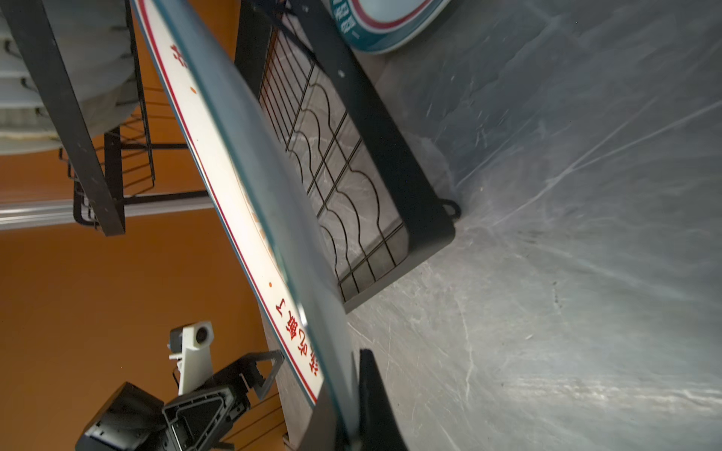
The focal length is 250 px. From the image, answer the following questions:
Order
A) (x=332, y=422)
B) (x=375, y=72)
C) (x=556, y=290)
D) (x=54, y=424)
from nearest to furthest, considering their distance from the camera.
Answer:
(x=332, y=422)
(x=556, y=290)
(x=375, y=72)
(x=54, y=424)

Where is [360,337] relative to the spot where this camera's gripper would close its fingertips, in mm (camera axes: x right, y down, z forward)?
(11, 100, 247)

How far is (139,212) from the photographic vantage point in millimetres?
752

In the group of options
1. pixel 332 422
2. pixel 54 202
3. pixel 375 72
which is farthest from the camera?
pixel 54 202

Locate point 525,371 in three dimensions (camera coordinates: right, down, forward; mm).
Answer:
(122, 101, 178)

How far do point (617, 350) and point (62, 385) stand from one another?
0.957 metres

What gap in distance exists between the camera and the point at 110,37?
203mm

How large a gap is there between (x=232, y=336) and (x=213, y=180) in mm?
698

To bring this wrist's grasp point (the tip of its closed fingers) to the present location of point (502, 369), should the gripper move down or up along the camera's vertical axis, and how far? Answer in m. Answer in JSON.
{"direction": "down", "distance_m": 0.057}

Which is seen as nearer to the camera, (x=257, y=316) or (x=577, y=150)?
(x=577, y=150)

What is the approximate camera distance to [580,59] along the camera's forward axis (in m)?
0.134

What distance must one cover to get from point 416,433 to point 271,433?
64.3cm

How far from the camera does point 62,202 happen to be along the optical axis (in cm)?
64.7

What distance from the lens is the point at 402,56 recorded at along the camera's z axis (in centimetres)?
22.5

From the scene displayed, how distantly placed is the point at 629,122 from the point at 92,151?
1.221 ft

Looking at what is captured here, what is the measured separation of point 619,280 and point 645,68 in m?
0.097

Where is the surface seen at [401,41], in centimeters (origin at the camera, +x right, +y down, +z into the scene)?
(3.8, -12.8, 19.6)

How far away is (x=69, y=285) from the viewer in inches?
25.04

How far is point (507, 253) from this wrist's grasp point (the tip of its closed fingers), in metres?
0.139

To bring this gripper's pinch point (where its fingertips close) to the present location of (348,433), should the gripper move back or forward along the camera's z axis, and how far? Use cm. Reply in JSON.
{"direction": "back", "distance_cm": 3.3}

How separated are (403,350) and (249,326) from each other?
2.072 feet

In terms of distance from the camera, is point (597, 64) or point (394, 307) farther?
point (394, 307)

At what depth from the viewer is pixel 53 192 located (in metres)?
0.620

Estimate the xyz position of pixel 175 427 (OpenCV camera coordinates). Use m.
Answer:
(-0.194, 0.215, 0.278)

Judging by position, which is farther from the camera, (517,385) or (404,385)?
(404,385)

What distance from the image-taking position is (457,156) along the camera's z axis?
19.6 cm

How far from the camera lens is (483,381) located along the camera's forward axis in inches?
8.06
